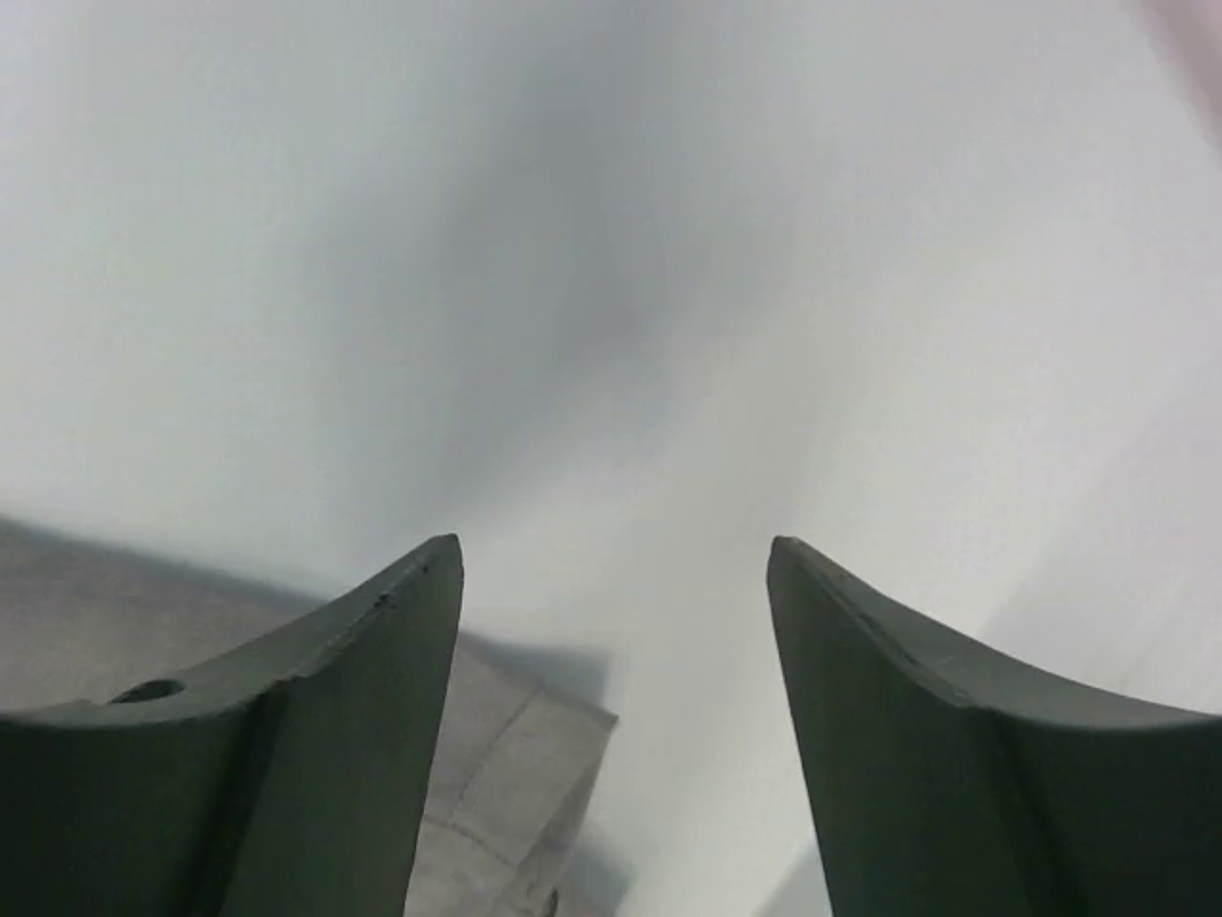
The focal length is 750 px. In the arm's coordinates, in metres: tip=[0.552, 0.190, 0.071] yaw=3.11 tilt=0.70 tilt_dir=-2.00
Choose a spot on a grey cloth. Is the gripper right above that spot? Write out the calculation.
Grey cloth: pixel (520, 746)
Going straight down, the gripper lands at: (548, 471)
Offset right in the image ~ -0.010 m
Offset up in the image ~ -0.080 m
Image right, in the arm's axes = (cos(yaw), sin(yaw)) = (cos(3.11), sin(3.11)) = (-1.000, 0.032)
Image up, in the arm's axes = (-sin(yaw), cos(yaw)) = (-0.032, -1.000)
Move = offset right * image right + offset up * image up = -0.010 * (-1.000, 0.032) + (-0.080) * (-0.032, -1.000) = (0.013, 0.080) m
New position = tip + move = (0.552, 0.190) + (0.013, 0.080) = (0.565, 0.270) m
Length of the move = sqrt(0.013**2 + 0.080**2) = 0.081 m
Lined up (within 0.02 m)? 0.081 >= 0.02, so no
